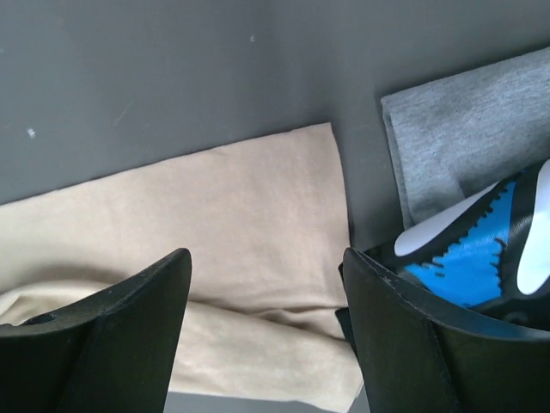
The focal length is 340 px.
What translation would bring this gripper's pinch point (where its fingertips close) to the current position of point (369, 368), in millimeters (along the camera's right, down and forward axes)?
(35, 31, -41)

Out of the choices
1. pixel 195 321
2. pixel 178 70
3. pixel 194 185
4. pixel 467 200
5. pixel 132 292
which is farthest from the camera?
pixel 195 321

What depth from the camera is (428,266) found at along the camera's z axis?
0.569ft

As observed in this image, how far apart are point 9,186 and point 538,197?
1.102 feet

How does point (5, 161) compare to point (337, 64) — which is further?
point (5, 161)

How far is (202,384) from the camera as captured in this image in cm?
27.0

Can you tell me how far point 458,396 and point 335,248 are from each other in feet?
0.559

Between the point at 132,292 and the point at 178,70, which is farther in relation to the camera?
the point at 178,70

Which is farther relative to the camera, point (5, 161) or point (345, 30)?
point (5, 161)

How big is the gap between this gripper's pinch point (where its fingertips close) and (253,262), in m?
0.100

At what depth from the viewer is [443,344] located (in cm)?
6.3

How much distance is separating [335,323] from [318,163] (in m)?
0.124

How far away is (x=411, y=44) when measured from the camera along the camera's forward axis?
0.177m

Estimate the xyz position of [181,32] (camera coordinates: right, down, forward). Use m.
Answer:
(-0.053, -0.101, 0.191)

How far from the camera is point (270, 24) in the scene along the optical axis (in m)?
0.183

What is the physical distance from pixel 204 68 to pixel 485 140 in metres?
0.158

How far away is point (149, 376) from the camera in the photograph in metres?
0.097

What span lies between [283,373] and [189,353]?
7.5 cm

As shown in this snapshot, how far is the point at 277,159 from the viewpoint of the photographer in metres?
0.213

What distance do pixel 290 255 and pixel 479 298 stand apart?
117 mm

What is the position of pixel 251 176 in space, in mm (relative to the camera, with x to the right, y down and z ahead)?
(-15, -21, 220)

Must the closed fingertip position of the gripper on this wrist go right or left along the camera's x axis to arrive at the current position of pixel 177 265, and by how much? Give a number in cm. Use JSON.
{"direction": "left", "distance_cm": 3.2}

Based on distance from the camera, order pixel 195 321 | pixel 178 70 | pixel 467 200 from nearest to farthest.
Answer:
1. pixel 467 200
2. pixel 178 70
3. pixel 195 321

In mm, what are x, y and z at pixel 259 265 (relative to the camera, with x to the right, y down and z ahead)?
(-11, 41, 247)

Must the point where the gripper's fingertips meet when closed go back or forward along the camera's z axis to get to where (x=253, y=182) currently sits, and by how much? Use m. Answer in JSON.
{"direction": "forward", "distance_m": 0.073}

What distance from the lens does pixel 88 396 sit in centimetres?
6.7

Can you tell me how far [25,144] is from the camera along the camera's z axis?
23.5cm
